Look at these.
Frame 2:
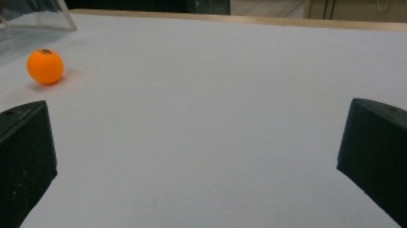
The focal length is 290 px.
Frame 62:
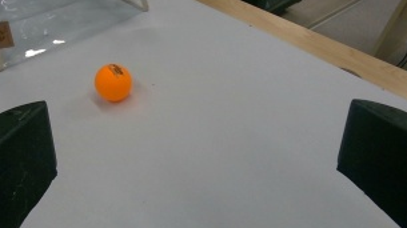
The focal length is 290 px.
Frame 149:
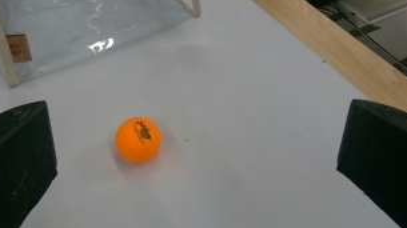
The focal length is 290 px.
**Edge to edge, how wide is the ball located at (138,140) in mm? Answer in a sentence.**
In reality, the ball located at (138,140) is 38 mm wide.

